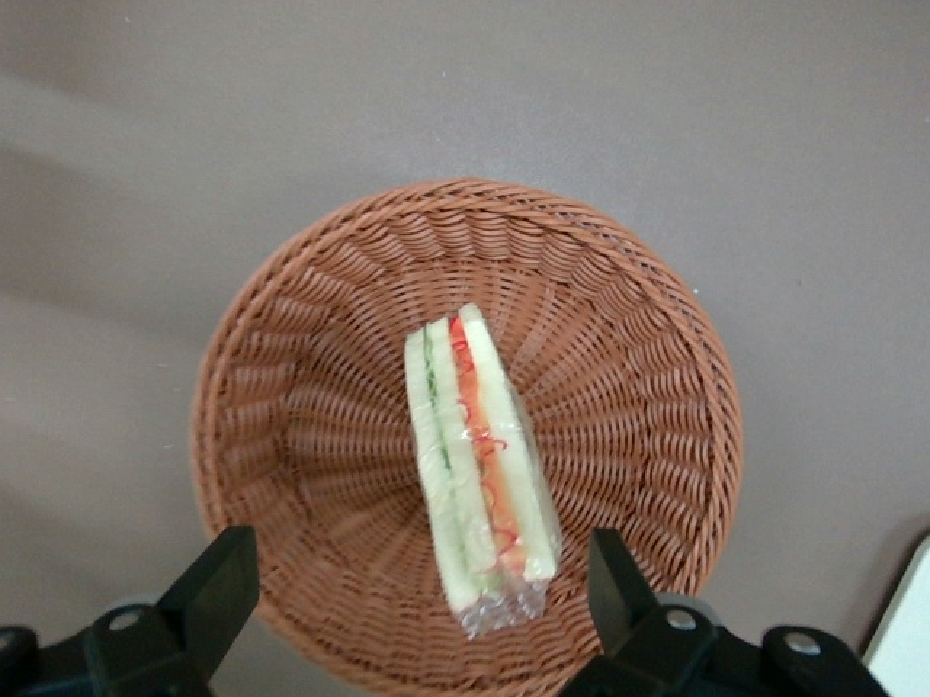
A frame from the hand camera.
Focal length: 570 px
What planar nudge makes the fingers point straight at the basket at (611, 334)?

9.6 centimetres to the right and 3.7 centimetres up, then it's aligned.

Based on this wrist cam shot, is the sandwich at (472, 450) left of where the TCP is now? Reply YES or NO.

NO

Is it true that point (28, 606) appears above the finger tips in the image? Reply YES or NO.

NO.

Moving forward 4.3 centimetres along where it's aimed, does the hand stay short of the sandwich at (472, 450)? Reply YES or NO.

YES

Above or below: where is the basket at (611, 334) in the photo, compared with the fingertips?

In the photo, the basket at (611, 334) is above the fingertips.

